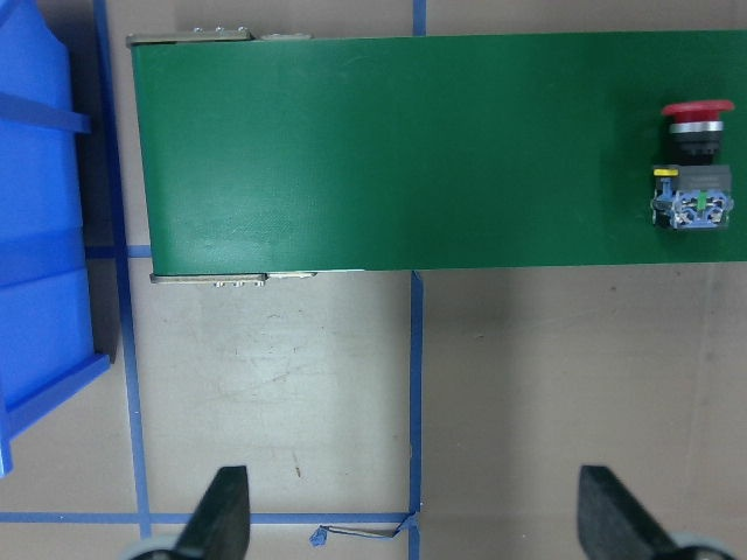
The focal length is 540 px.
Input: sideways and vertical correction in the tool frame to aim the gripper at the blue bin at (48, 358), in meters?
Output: Left 0.247 m, then down 0.022 m
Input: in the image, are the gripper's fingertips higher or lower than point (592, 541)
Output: Higher
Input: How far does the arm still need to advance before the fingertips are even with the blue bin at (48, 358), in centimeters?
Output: Roughly 22.1 cm
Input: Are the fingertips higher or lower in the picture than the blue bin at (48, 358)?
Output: Lower
